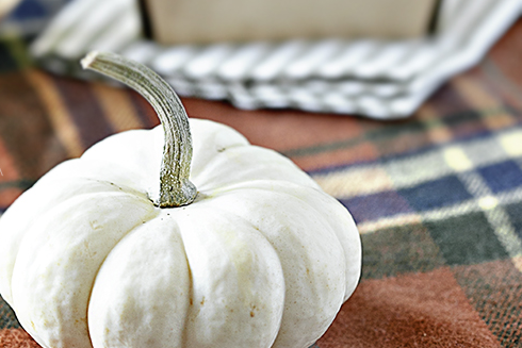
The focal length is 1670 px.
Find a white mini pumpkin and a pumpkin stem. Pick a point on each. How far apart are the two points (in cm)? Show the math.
White mini pumpkin: pixel (174, 249), depth ~ 36.9 cm
Pumpkin stem: pixel (167, 118), depth ~ 37.8 cm
Gap across the image ~ 2.8 cm
Depth gap = 37.8 - 36.9 = 0.9 cm
Straight-line distance = sqrt(gap across the image**2 + depth gap**2) = sqrt(2.8**2 + 0.9**2) = 2.9 cm
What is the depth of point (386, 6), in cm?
51.6
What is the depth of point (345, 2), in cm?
51.5
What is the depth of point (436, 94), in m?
0.501
